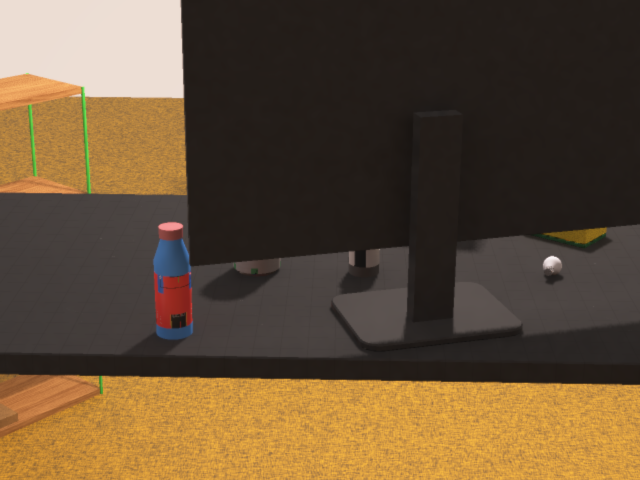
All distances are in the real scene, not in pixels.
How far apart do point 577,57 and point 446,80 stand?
0.578 ft

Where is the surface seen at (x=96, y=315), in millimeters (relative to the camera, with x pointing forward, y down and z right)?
(1578, 99, -294)

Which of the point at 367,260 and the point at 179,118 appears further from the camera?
the point at 179,118

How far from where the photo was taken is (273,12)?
4.534 feet

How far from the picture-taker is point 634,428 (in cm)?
293.1

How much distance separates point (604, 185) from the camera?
62.23 inches

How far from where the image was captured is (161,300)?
149.5 cm

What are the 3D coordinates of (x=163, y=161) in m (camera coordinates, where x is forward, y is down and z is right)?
(5.082, -0.333, -0.663)

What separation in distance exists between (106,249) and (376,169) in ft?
1.710

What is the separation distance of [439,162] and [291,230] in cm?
20.0

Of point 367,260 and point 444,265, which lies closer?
point 444,265

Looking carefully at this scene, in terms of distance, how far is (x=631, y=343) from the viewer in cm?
150.7

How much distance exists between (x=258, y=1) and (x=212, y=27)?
0.199 ft

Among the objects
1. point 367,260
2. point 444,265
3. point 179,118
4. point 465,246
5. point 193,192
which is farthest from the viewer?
point 179,118

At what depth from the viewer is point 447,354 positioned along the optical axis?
147.4 centimetres

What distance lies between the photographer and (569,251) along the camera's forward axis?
1817 millimetres

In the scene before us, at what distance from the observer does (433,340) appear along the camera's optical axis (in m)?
1.493
